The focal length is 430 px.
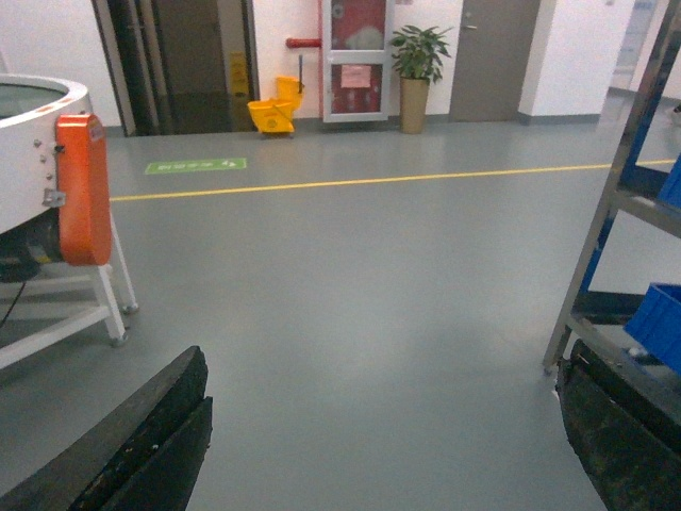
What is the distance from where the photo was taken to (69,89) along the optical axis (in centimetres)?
150.8

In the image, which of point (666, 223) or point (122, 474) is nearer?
point (122, 474)

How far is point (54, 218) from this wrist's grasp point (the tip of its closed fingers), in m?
1.38

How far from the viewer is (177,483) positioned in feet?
0.28

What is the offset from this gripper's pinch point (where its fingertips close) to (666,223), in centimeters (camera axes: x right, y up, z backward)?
(74.0, 12.1, -91.4)

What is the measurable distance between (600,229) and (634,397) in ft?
4.31

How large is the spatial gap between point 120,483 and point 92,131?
55.17 inches

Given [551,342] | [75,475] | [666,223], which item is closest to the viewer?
[75,475]

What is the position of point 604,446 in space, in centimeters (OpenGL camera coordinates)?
(5.1, -3.7, -8.6)

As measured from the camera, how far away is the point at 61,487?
2.41 inches

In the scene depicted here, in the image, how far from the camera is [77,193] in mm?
1185

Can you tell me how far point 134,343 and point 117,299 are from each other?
0.26 meters

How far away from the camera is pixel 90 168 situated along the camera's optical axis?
120.3cm

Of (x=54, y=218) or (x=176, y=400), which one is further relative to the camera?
(x=54, y=218)

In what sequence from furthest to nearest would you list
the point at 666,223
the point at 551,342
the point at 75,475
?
the point at 551,342 → the point at 666,223 → the point at 75,475

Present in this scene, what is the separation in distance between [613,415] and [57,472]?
0.10 m

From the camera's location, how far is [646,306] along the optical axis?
1.23m

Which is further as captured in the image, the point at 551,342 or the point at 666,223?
the point at 551,342

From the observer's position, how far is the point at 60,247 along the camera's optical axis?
119.1 centimetres

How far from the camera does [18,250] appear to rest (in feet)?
3.89

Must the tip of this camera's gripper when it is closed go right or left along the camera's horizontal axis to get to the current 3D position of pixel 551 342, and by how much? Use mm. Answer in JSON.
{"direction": "right", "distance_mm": 679}

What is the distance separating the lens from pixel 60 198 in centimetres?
117.6

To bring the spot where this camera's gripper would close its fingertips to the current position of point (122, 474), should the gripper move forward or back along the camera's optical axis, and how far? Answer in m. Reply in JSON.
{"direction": "back", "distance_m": 0.032}

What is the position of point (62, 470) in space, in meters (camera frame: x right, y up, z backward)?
(-0.043, -0.031, -0.064)

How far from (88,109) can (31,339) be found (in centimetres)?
76.4

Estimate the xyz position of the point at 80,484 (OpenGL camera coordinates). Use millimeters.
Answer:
(-39, -32, -61)
